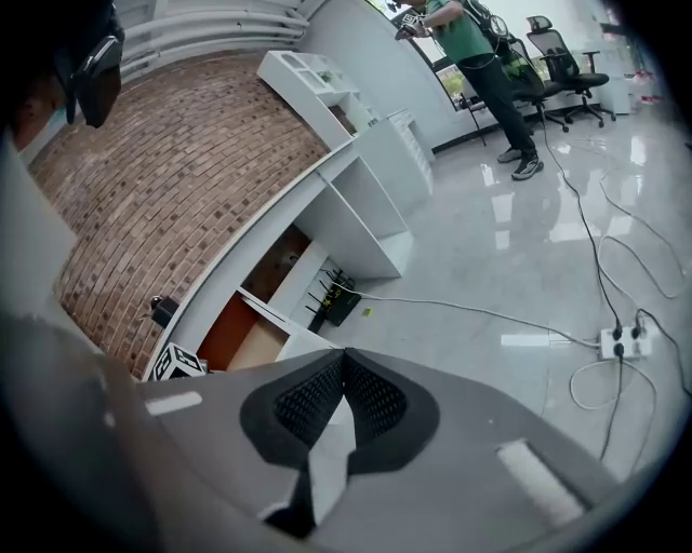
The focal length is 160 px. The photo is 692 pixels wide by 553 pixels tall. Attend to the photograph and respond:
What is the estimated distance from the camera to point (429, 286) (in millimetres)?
762

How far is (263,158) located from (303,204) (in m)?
0.833

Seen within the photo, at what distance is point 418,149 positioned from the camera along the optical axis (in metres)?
1.256

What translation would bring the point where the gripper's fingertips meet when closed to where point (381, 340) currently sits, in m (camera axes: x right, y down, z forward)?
(0.168, 0.297, 0.640)

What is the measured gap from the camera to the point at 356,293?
1053mm

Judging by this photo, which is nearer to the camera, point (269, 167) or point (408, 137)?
point (269, 167)

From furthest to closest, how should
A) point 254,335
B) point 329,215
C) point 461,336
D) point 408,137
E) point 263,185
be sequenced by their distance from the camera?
point 408,137 > point 263,185 > point 329,215 > point 461,336 > point 254,335

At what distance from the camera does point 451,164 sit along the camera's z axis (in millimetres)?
1403

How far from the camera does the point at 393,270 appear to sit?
0.914 m

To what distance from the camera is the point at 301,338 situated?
0.264 meters

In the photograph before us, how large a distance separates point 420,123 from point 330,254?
219.5 cm

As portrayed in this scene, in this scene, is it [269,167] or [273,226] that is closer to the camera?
[273,226]

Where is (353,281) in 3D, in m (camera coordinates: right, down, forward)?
(0.038, 0.092, 1.205)

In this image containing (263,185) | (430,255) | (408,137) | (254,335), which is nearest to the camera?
(254,335)

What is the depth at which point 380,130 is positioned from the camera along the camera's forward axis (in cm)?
102.0

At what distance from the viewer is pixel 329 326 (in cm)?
104.8

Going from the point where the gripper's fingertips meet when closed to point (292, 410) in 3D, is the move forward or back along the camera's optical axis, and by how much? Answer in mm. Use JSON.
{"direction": "back", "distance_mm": 51}

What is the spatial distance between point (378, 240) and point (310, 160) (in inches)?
36.09

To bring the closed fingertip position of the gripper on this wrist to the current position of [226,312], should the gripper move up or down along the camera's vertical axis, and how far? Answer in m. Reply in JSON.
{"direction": "down", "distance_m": 0.071}

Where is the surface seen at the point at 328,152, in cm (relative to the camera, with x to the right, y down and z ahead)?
(-19.2, -112.8, 138.0)

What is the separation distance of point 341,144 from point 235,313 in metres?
1.505

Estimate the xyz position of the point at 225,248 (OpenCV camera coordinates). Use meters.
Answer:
(-0.286, -0.047, 0.327)

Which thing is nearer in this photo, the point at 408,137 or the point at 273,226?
the point at 273,226

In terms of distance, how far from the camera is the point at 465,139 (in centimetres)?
151.9

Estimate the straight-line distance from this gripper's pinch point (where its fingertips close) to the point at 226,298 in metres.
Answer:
0.409

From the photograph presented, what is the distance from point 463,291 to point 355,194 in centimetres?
79.4

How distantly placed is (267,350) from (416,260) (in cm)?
87.6
